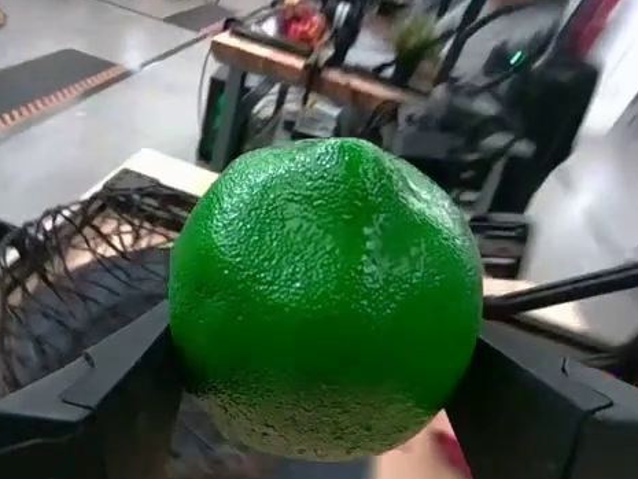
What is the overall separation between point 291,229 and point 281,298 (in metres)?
0.012

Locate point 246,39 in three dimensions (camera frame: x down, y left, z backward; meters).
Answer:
(-0.717, 0.263, -1.575)

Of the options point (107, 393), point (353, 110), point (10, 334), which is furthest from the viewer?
point (353, 110)

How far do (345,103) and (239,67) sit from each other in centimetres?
38.3

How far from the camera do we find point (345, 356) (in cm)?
7.6

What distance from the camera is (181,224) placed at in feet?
1.927

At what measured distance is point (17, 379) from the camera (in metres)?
0.314

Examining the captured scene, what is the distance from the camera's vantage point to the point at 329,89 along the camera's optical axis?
1.512 metres

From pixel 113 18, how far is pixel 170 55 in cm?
92.8

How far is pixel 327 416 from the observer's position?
80mm

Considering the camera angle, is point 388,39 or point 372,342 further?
point 388,39

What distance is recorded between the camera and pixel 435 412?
8.6 cm

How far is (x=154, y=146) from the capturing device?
2466mm

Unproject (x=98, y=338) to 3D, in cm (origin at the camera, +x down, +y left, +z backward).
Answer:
(9.9, 22.0, -42.1)

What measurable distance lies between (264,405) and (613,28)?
213.35 inches

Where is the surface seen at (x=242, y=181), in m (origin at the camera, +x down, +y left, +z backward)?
(-0.011, 0.015, -0.085)

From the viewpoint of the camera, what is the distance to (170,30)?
13.822 feet

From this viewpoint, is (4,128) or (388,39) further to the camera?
(4,128)

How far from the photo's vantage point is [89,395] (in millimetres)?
58

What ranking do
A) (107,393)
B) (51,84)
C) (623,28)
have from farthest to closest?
(623,28), (51,84), (107,393)

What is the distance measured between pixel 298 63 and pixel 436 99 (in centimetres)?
49.2

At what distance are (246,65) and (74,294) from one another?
49.08 inches

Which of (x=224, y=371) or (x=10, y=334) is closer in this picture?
(x=224, y=371)
